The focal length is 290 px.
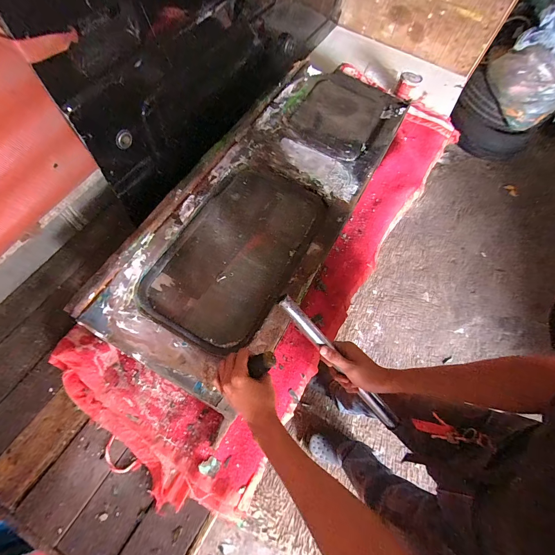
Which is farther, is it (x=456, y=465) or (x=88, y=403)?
(x=88, y=403)

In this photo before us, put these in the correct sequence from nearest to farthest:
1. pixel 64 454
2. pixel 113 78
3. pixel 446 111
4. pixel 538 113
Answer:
pixel 113 78 < pixel 64 454 < pixel 446 111 < pixel 538 113

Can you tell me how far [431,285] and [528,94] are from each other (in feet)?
3.346

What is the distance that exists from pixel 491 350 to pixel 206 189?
144.4 centimetres

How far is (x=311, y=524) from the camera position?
1.144 feet

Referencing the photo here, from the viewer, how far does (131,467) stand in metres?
0.536

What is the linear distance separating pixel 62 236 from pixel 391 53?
128.2 centimetres

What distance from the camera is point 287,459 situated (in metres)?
0.401

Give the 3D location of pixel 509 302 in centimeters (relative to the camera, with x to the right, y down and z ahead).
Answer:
(118.6, 12.7, 147.0)

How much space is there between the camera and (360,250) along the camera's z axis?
749 mm

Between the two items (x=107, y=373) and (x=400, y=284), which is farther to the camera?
(x=400, y=284)

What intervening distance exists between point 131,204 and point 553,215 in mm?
2178

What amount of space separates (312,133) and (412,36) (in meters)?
0.678

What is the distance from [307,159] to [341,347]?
50.7 cm

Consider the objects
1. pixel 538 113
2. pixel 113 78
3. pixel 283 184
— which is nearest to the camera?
pixel 113 78

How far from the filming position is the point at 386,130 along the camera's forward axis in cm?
83.3

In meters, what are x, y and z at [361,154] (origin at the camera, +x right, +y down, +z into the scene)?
(0.229, -0.335, 0.785)

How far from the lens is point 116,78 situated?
0.487 m

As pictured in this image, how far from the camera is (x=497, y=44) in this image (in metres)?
1.376

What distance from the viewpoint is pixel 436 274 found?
59.36 inches

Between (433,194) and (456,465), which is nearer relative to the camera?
(456,465)

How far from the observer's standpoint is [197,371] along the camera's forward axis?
535 millimetres

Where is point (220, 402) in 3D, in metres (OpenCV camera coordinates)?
(-0.102, 0.225, 0.518)
